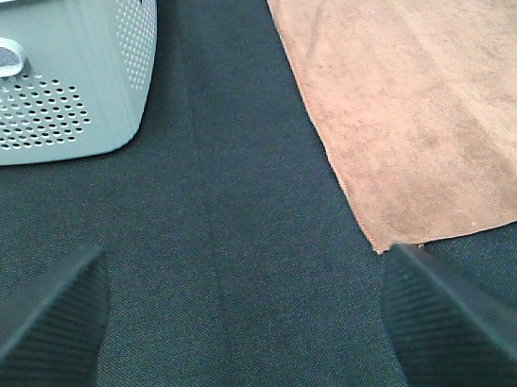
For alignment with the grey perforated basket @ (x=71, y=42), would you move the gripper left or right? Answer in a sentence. For alignment with the grey perforated basket, the direction of travel is left.
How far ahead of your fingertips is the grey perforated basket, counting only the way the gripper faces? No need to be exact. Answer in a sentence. The fingertips would come level with the grey perforated basket after a forward move of 27 cm.
